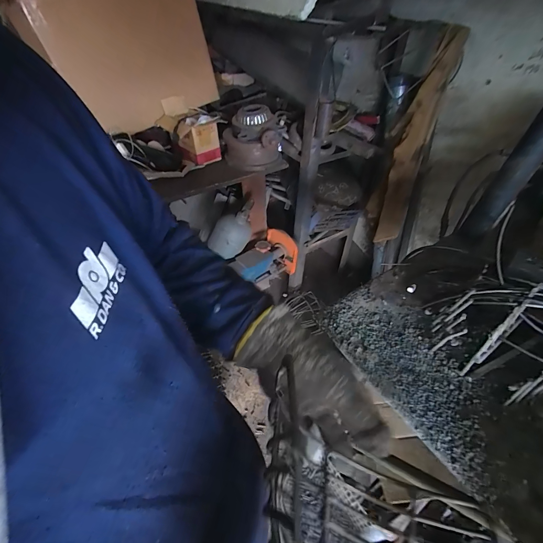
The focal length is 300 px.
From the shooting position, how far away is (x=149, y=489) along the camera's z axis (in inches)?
7.64

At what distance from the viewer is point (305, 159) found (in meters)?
1.15

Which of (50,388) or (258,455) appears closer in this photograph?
(50,388)

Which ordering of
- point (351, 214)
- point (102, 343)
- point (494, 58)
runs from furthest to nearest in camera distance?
point (351, 214)
point (494, 58)
point (102, 343)

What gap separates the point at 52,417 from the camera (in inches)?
5.77

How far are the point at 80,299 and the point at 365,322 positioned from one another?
427mm

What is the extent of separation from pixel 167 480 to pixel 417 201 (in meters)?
1.35

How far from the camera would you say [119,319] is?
0.18m

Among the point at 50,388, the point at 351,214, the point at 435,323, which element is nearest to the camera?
the point at 50,388

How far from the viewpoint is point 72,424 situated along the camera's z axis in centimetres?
15.6

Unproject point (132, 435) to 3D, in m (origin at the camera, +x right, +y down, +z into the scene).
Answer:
(-0.088, 0.103, 0.188)

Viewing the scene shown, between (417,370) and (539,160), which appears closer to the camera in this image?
(417,370)

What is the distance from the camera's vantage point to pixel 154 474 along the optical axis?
19.8cm

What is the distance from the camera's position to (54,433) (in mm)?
148

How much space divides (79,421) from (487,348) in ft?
1.52

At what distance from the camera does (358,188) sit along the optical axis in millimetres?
1399

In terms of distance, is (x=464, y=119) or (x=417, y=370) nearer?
(x=417, y=370)

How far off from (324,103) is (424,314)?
0.82 metres

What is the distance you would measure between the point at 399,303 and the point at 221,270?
0.35m

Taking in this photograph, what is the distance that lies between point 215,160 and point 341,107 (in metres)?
0.63

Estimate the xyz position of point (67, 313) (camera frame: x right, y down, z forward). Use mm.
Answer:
(-104, 21, 152)

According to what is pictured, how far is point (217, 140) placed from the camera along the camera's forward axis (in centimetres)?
114.7

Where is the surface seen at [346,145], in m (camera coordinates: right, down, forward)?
(0.303, -0.507, 1.199)
